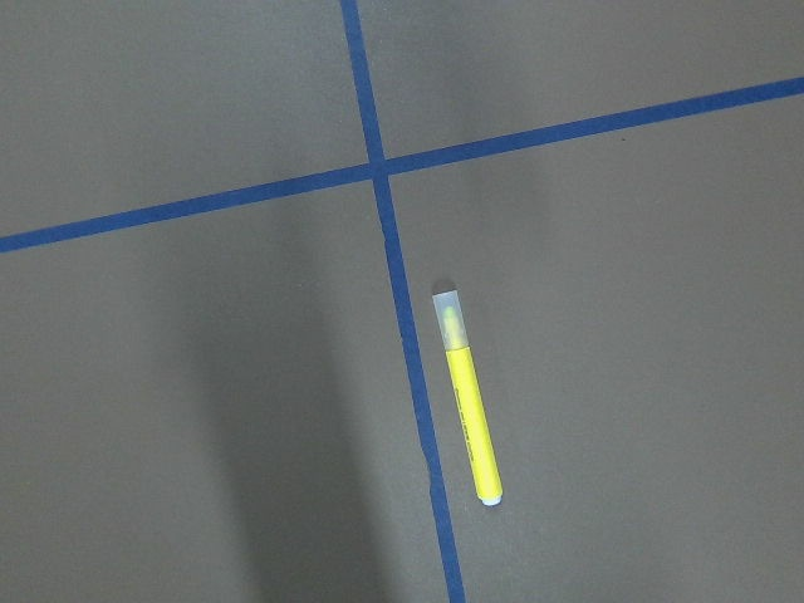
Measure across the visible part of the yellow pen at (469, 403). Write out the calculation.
True size ≈ 13.4 cm
Endpoints: (444, 293), (493, 505)
Size in the image = √((493 − 444)² + (505 − 293)²) = 218 px
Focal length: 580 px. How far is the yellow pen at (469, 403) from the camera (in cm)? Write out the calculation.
Distance from the camera = focal length × true size / size in the image = 580 × 13.4 / 218 = 35.7 cm
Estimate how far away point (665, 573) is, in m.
0.364
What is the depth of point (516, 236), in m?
0.363
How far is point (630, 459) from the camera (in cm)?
36.3
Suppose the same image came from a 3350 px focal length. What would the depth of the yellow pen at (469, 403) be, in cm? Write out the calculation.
Distance from the camera = focal length × true size / size in the image = 3350 × 13.4 / 218 = 205.9 cm
